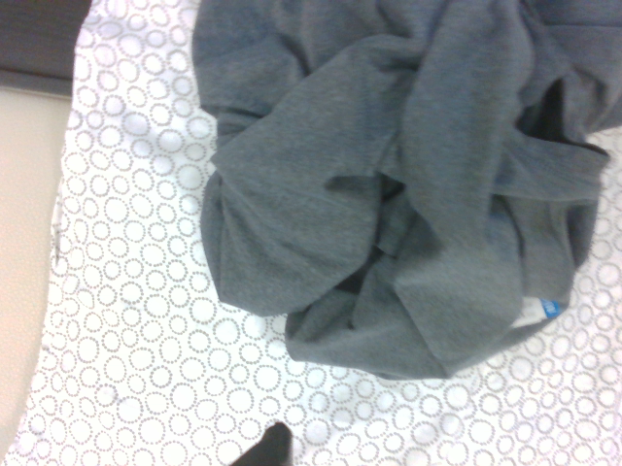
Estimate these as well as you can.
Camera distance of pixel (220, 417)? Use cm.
38.6 centimetres
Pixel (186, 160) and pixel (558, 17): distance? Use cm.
23.3 centimetres
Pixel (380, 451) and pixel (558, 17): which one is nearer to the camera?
pixel (558, 17)
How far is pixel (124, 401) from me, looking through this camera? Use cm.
38.4 centimetres
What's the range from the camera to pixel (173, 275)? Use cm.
37.9 centimetres
